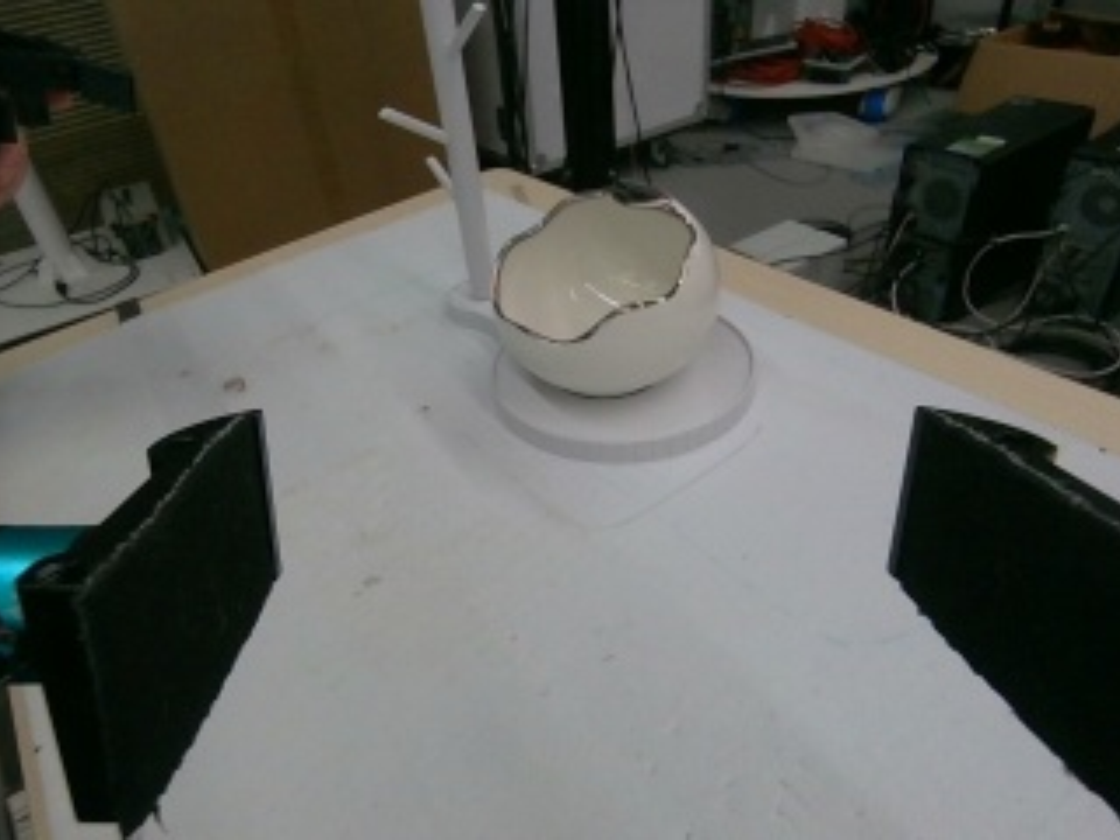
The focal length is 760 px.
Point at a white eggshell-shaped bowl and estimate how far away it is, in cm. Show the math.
Location: (610, 271)
Opposite edges: (495, 294), (715, 294)
Apparent span = 715 - 495 = 220 px
Physical span: about 12.9 cm
Depth = focal length * physical span / apparent span = 760 * 12.9 / 220 = 44.6 cm
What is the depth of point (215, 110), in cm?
181.6
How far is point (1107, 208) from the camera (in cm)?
142.6
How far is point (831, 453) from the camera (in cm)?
41.7
